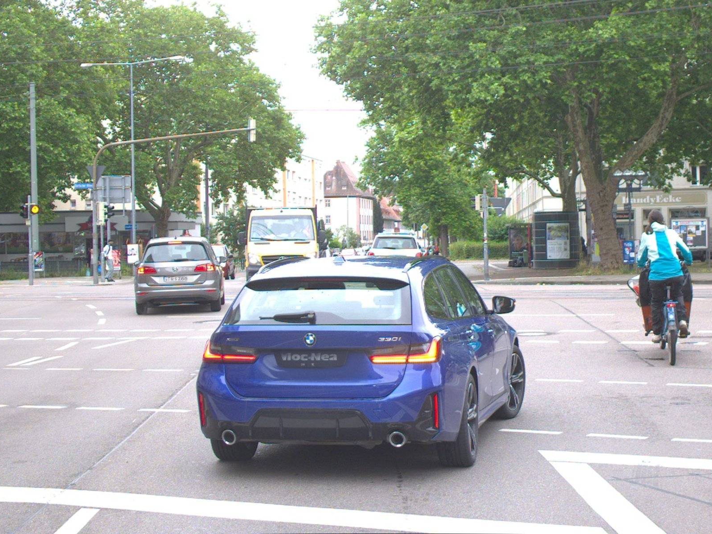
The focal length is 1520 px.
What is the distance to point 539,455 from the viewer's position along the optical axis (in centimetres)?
1140

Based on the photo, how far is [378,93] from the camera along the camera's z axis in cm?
5790

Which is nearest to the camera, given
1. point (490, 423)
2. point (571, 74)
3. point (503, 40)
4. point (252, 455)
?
point (252, 455)

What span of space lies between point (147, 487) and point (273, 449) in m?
0.83

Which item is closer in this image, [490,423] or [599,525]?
[599,525]

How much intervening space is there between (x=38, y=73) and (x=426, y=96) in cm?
1840

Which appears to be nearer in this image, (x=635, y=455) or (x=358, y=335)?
(x=358, y=335)

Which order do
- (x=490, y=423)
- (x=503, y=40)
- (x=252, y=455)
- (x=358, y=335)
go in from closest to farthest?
(x=358, y=335), (x=252, y=455), (x=490, y=423), (x=503, y=40)

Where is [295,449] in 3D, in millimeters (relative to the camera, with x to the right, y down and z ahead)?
(-385, 1147, 9658)

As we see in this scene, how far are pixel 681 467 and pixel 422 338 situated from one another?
7.54 ft

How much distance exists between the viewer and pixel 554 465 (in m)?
10.7

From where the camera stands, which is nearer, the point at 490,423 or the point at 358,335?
the point at 358,335

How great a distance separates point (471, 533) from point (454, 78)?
151 ft

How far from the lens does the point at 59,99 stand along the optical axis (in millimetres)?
73311

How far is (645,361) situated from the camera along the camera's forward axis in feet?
60.2

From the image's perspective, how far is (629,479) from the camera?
32.7 feet

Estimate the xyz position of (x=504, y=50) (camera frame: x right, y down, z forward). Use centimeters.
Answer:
(512, -741, 5240)

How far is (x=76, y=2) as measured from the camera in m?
78.5

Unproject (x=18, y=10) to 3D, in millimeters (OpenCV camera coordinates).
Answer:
(-17047, -12887, 77178)

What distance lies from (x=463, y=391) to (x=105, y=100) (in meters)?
72.1

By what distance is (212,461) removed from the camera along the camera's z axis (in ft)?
32.3

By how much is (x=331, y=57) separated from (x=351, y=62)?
3288 millimetres

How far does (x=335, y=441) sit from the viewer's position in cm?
946
